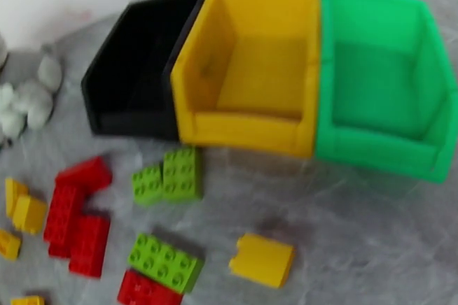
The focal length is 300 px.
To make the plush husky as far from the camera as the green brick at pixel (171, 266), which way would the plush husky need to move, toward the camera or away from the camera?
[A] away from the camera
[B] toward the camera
B
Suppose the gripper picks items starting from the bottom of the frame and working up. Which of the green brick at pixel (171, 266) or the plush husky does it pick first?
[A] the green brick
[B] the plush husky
A
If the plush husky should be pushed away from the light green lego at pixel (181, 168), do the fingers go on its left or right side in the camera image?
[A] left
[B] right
B
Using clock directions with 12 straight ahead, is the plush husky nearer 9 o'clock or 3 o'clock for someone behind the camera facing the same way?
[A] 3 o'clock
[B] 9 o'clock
B
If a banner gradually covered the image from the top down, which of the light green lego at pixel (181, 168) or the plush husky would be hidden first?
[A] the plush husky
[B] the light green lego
A
